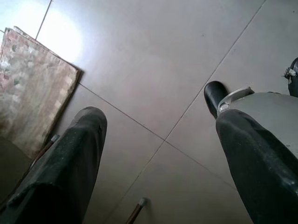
depth of the patterned pink doormat at 32,79 (cm) = 68.6
the tiled floor at 153,60 camera range (cm) = 60.8
the surface at 197,101 camera distance (cm) = 61.9
line length the patterned pink doormat at 32,79 to the tiled floor at 153,60 (cm) = 45.0
